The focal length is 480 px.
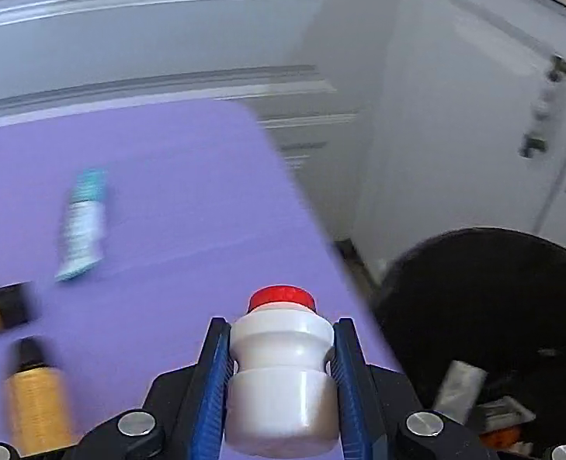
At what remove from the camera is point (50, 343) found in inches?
7.94

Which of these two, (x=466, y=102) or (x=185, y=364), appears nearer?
(x=185, y=364)

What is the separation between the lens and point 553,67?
39.4 centimetres

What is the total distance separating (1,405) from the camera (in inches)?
6.84

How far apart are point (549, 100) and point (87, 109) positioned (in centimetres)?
60.6

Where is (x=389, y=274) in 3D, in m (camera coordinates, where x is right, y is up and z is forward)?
(0.078, -0.032, 0.344)

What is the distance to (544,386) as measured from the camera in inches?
16.44

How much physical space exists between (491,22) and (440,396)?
425mm

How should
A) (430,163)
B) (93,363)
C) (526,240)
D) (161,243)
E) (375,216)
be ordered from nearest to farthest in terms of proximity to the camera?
(93,363)
(161,243)
(526,240)
(430,163)
(375,216)

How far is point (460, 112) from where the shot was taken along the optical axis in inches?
23.38

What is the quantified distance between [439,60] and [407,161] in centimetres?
18.3

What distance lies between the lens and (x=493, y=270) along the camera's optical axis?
15.83 inches

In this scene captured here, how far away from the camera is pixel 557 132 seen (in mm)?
436

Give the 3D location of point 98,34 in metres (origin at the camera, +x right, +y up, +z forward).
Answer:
(-0.254, 0.266, 0.583)

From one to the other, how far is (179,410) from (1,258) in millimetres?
210

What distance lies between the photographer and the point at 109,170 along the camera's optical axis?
305 millimetres

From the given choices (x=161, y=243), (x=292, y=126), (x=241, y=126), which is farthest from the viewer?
(x=292, y=126)

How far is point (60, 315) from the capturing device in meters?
0.21

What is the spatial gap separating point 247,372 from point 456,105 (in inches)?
23.17

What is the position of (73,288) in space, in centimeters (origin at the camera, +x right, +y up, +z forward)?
(-10.7, -3.1, 22.8)

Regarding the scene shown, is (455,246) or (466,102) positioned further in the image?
(466,102)

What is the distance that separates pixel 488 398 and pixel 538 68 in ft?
1.16
